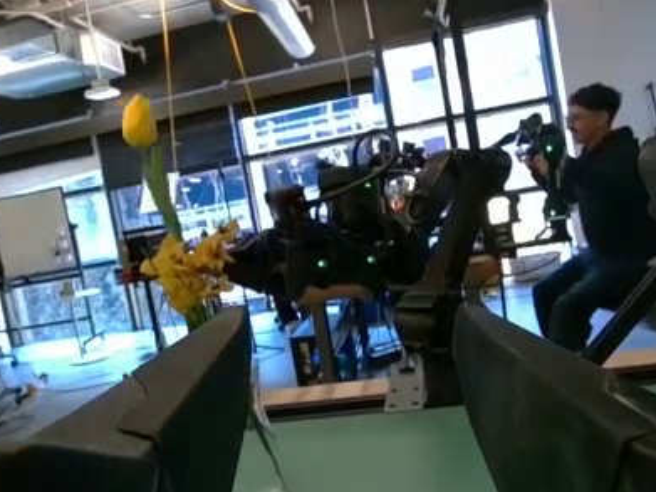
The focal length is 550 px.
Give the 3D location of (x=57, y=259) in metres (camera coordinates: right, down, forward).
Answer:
(-2.173, 0.107, 4.257)

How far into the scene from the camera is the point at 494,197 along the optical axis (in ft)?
2.51

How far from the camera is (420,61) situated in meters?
4.38

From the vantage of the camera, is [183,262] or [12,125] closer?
[183,262]

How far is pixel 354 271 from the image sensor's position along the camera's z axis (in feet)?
1.93

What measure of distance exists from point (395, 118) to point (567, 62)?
1.34 metres

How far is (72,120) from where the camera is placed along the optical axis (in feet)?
15.34

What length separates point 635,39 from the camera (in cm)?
386.1

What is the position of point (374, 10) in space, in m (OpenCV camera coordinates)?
(0.381, -1.928, 4.439)

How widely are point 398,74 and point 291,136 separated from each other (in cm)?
100.7

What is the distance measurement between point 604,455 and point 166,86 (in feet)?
16.25

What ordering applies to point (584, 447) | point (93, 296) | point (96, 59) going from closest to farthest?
point (584, 447) → point (96, 59) → point (93, 296)

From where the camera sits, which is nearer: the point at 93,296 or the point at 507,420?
the point at 507,420

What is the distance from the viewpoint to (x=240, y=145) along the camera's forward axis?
15.018 ft

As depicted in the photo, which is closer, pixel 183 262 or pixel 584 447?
pixel 584 447

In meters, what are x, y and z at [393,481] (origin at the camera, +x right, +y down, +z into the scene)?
(0.067, 0.243, 0.569)

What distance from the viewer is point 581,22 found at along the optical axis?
405.4 centimetres

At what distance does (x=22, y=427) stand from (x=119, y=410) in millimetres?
3983

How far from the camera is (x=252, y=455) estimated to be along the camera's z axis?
613 millimetres

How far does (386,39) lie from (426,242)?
13.688 feet

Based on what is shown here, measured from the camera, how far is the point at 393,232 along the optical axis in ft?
2.01

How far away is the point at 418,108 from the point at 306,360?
259.2cm

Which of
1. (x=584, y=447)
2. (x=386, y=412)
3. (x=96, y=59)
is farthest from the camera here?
(x=96, y=59)
